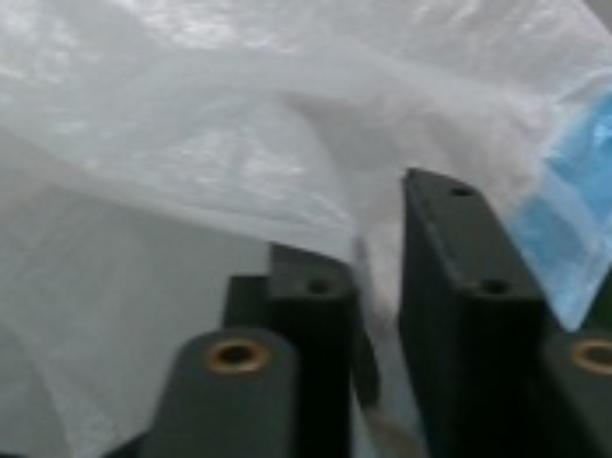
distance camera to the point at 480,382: 7.4 cm
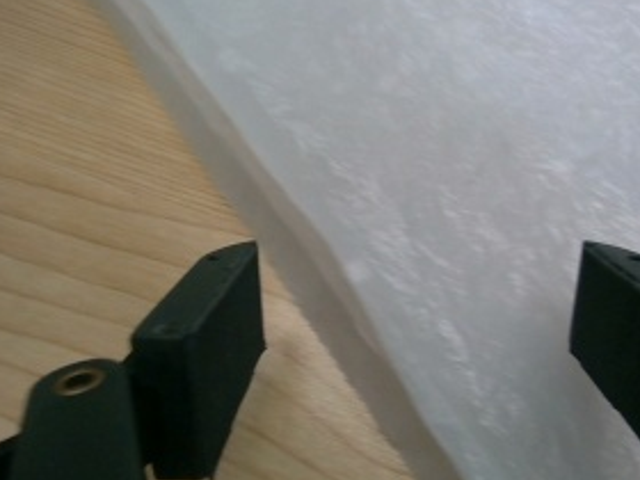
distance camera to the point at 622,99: 13.6 cm
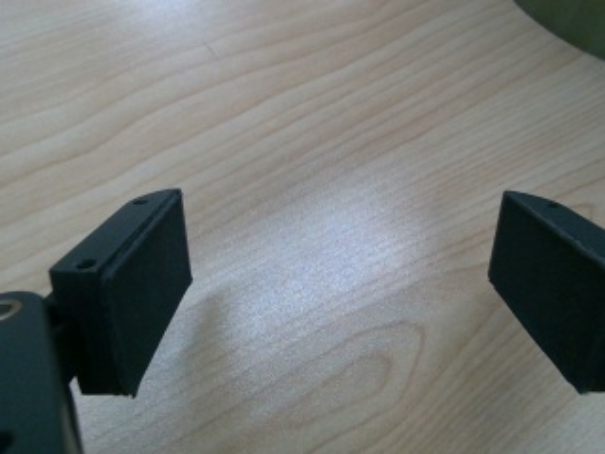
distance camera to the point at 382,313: 11.9 cm
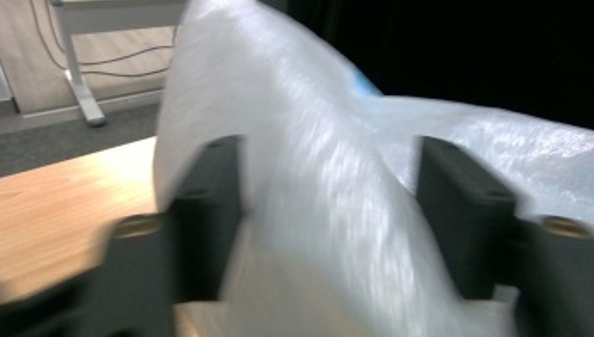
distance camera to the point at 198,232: 7.9 cm
